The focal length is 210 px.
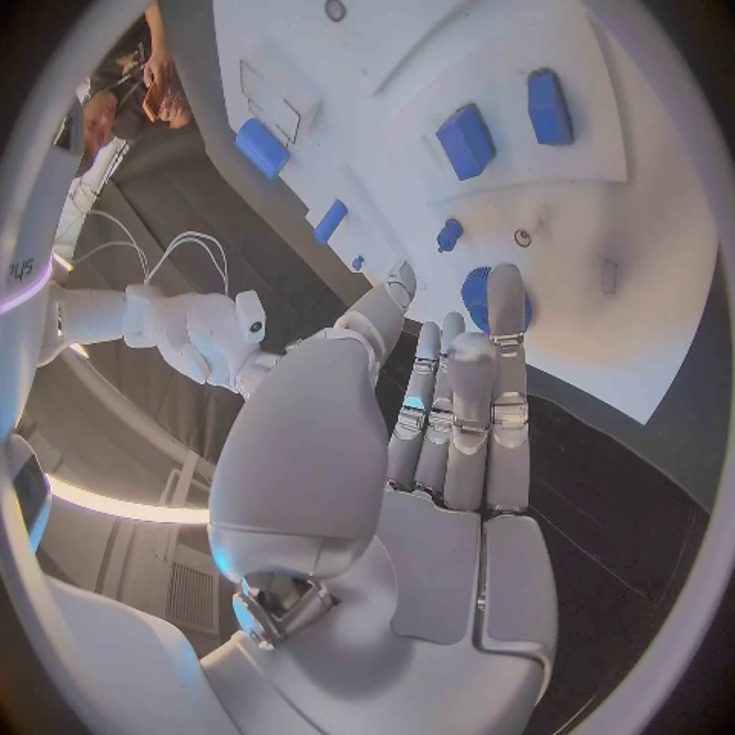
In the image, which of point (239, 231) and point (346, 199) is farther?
point (239, 231)

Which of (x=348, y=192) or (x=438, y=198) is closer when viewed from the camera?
(x=438, y=198)

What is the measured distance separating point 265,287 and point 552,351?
1.35 metres

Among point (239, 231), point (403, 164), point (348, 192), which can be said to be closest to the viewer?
point (403, 164)

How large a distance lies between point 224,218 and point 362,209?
1226mm

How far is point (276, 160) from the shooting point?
0.17 meters

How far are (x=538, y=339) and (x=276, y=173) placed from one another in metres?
0.31

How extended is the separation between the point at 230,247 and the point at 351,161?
1225mm

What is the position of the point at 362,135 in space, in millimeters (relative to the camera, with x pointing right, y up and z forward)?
(-7, 129, 110)

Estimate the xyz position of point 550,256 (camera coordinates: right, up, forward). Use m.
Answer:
(0.101, 0.051, 0.085)

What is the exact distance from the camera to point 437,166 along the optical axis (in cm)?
9.5

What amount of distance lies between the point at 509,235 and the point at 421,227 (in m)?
0.07

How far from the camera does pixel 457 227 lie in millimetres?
121

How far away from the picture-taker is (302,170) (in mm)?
196

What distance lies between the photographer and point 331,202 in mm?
208

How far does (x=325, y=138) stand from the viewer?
0.13 m

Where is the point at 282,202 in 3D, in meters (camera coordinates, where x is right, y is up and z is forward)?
(-0.176, 0.262, 0.339)

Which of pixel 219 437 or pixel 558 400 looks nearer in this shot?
pixel 558 400

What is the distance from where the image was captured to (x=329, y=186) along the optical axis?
0.19 m

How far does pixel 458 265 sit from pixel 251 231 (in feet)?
4.21

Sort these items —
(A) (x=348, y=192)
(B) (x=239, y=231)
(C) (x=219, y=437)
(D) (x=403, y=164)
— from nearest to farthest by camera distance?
(D) (x=403, y=164), (A) (x=348, y=192), (B) (x=239, y=231), (C) (x=219, y=437)

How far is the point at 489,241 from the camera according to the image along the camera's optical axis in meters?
0.11

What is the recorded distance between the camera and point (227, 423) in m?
1.34
